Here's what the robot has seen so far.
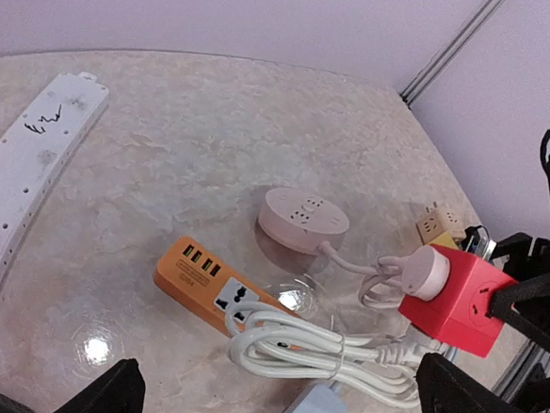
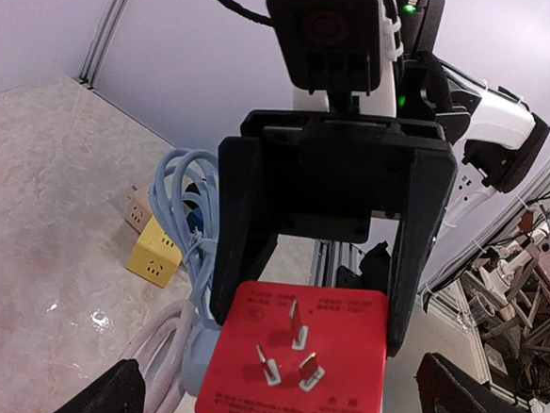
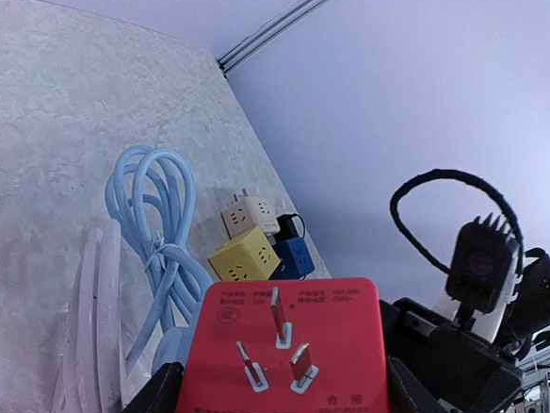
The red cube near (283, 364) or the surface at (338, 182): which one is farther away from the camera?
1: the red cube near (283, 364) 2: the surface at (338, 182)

2

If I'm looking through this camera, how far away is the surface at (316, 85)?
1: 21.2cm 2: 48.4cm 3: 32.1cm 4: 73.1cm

4

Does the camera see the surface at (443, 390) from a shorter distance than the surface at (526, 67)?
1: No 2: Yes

2

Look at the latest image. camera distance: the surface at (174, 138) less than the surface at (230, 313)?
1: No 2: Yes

1

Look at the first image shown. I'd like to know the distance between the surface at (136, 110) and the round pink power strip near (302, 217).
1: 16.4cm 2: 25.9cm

2

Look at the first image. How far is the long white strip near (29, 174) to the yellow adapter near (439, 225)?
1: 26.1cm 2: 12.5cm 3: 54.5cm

3

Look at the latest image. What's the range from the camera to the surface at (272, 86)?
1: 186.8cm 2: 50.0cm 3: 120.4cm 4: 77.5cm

4

